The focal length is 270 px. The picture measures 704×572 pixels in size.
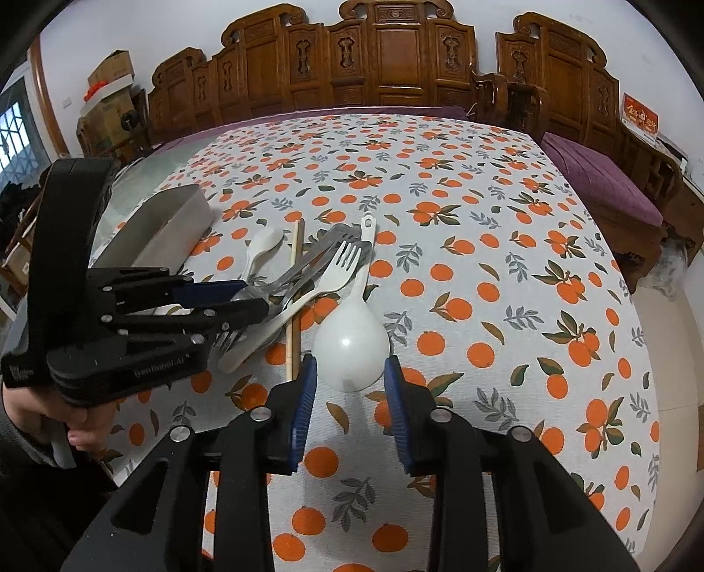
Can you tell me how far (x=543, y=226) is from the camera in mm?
259

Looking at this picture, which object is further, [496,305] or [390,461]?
[496,305]

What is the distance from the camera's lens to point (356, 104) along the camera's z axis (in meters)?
1.040

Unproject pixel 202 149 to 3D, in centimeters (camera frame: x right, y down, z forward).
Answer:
(-40.4, -40.2, 58.0)

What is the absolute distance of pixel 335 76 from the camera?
0.972 meters

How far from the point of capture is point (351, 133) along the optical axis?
478 millimetres

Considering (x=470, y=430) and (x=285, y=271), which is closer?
(x=470, y=430)

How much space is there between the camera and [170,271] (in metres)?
0.259

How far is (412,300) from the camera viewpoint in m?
0.215

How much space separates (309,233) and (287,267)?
0.166 ft

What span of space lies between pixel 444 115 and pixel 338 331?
107.1 cm

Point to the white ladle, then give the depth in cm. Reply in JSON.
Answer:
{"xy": [352, 348], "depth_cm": 17.6}

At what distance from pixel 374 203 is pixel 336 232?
0.074 meters

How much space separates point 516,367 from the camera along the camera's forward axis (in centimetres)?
16.9

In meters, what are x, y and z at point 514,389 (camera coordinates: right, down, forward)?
(0.117, 0.066, 0.159)

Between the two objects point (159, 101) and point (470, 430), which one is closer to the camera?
point (470, 430)

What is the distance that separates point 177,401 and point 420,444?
0.649ft

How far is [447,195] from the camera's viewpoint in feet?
1.000
